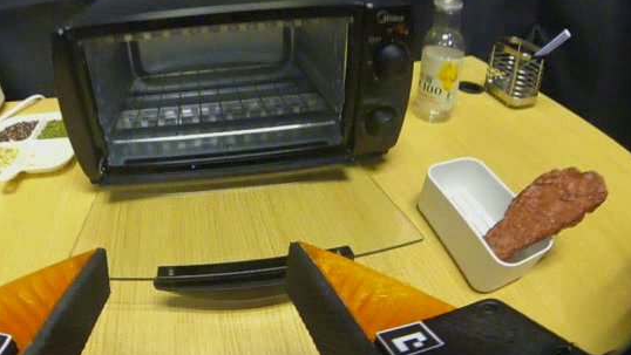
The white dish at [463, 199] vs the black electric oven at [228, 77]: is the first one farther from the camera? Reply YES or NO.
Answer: NO
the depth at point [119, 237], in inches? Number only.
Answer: 11.5
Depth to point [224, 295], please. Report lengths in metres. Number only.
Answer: 0.246
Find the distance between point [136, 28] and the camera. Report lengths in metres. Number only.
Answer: 0.238
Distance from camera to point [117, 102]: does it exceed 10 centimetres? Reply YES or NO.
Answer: YES
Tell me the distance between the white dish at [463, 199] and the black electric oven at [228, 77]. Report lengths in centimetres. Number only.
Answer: 34.1
